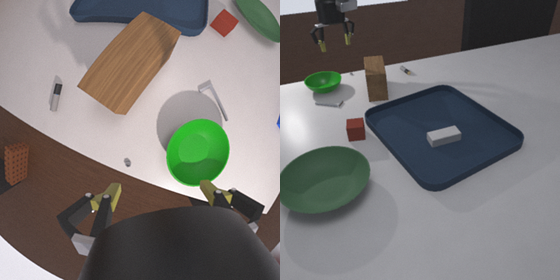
[request] How far away does the block at (x=130, y=63) sit from the point where this was shot (centimetres)? Digits only.
[reply] 12.4
[request] Of the two, the battery at (x=55, y=97) and pixel (x=130, y=24), which one is farther back?
[reply] battery at (x=55, y=97)
[request] What distance is the nut at (x=127, y=165) from the camera at (centimetres)? Digits only.
[reply] 22.6
[request] nearer the camera? pixel (x=237, y=183) or the hex key at (x=216, y=97)
[reply] hex key at (x=216, y=97)
[request] Give the 3D distance separating the bowl at (x=197, y=152) and the battery at (x=55, y=97). Use centimetres. Digits only.
[reply] 26.8
[request] In terms of depth, which comes first from the camera: pixel (x=132, y=135) or pixel (x=126, y=76)?
[reply] pixel (x=126, y=76)
[request] Depth to the bowl at (x=197, y=152), please. Use centimetres. Digits only.
[reply] 21.9
[request] What's the distance to pixel (x=167, y=12) from the camera position (centimetres)? Digits only.
[reply] 17.6
